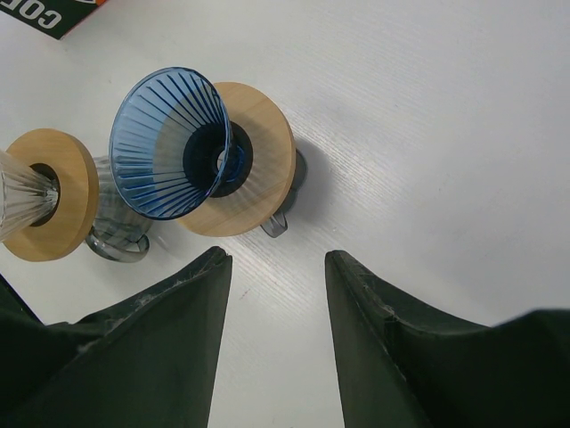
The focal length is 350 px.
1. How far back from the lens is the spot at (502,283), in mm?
Around 287 mm.
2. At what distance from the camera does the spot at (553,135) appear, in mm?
Estimated at 281 mm.
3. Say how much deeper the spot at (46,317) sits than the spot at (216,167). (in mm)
My estimate is 151 mm.
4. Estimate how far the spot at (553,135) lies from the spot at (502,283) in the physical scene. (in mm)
I get 127 mm.
